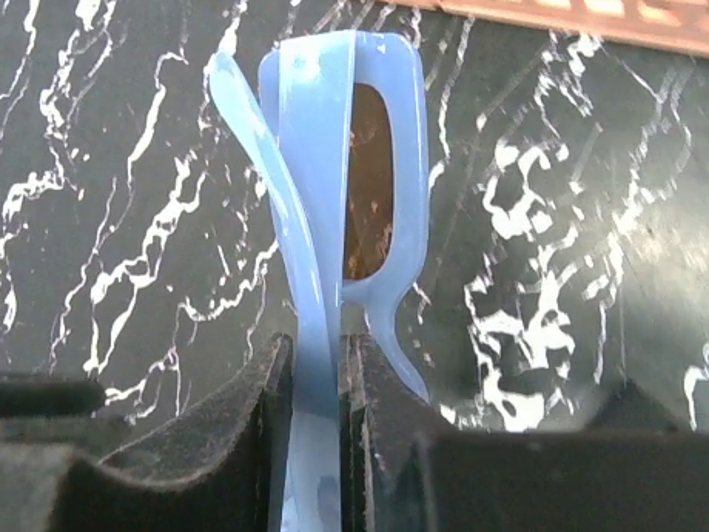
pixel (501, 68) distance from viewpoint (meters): 0.274
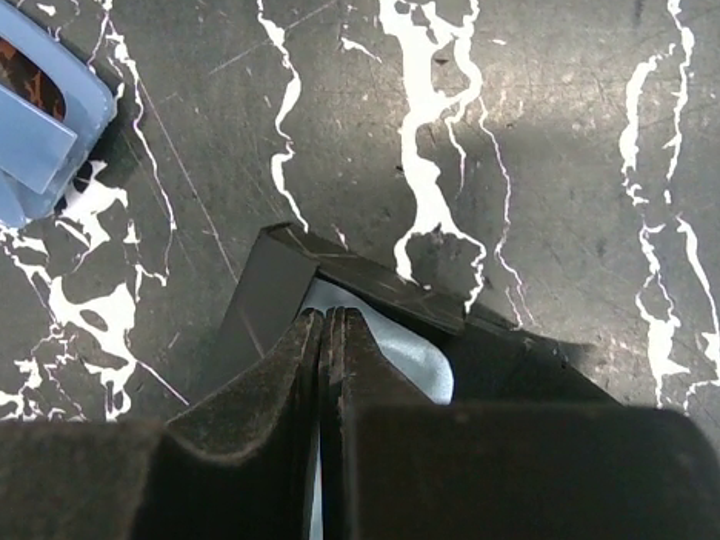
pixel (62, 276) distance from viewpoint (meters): 0.178
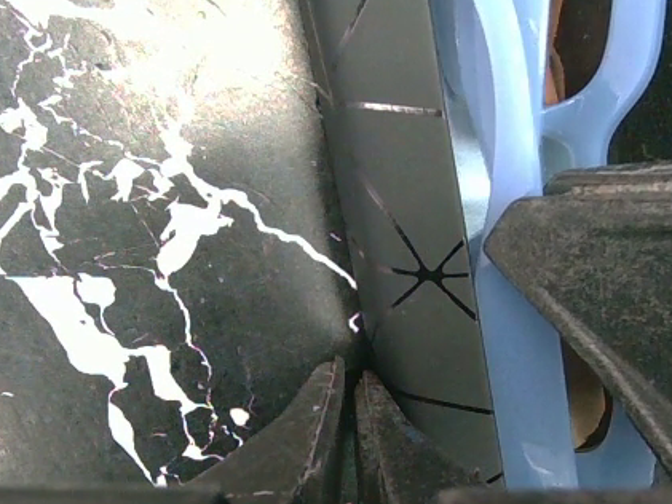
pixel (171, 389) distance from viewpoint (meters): 0.143
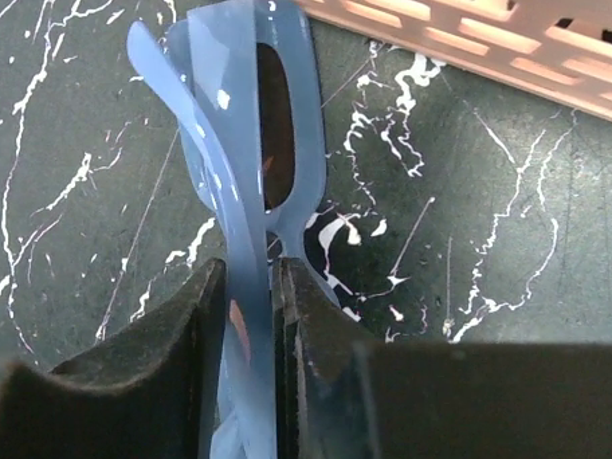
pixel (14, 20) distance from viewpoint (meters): 0.175
